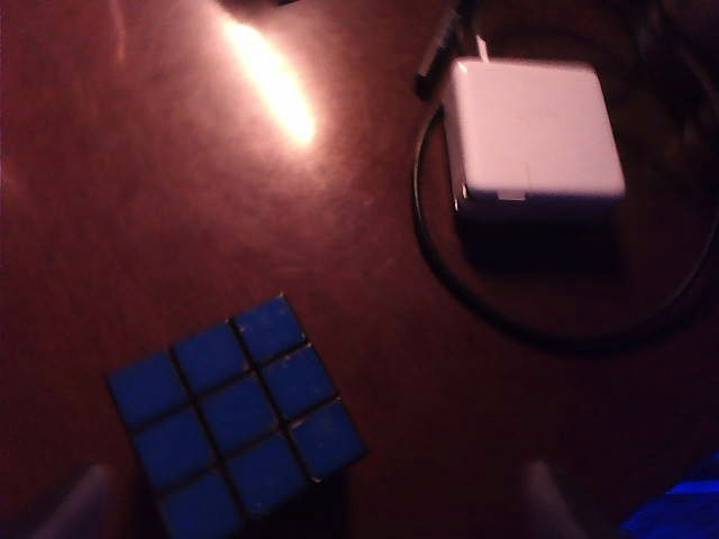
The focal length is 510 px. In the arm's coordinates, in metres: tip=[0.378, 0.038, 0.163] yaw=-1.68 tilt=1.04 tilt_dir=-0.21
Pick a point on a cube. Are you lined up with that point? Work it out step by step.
Cube: pixel (237, 417)
Spot straight below the gripper: (301, 488)
Error right in the picture ~ -0.020 m
Error up in the picture ~ 0.019 m
Picture right, in the arm's axes = (cos(yaw), sin(yaw)) = (cos(-1.68), sin(-1.68)) = (-0.109, -0.994)
Picture up, in the arm's axes = (-sin(yaw), cos(yaw)) = (0.994, -0.109)
Move = error right * picture right + error up * picture up = -0.020 * (-0.109, -0.994) + 0.019 * (0.994, -0.109) = (0.021, 0.018) m
Target = tip + move = (0.378, 0.038) + (0.021, 0.018) = (0.399, 0.056) m
Distance to move = sqrt(0.021**2 + 0.018**2) = 0.028 m
Lined up (within 0.02 m)? 0.028 >= 0.02, so no
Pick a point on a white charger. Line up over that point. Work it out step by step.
White charger: pixel (534, 128)
Spot straight below the gripper: (301, 488)
Error right in the picture ~ 0.101 m
Error up in the picture ~ 0.165 m
Picture right, in the arm's axes = (cos(yaw), sin(yaw)) = (cos(-1.68), sin(-1.68)) = (-0.109, -0.994)
Picture up, in the arm's axes = (-sin(yaw), cos(yaw)) = (0.994, -0.109)
Move = error right * picture right + error up * picture up = 0.101 * (-0.109, -0.994) + 0.165 * (0.994, -0.109) = (0.153, -0.118) m
Target = tip + move = (0.378, 0.038) + (0.153, -0.118) = (0.531, -0.080) m
Distance to move = sqrt(0.153**2 + (-0.118)**2) = 0.193 m
Lined up to begin with (within 0.02 m)? 0.193 >= 0.02, so no
